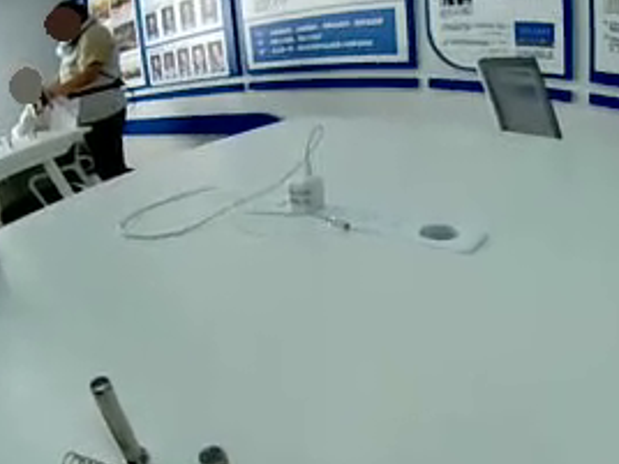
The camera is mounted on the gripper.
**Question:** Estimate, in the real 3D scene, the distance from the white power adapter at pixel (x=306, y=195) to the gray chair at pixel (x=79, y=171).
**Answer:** 216.2 cm

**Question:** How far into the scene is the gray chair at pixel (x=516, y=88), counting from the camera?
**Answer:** 124.0 cm

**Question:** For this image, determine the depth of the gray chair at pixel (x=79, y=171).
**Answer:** 216.4 cm

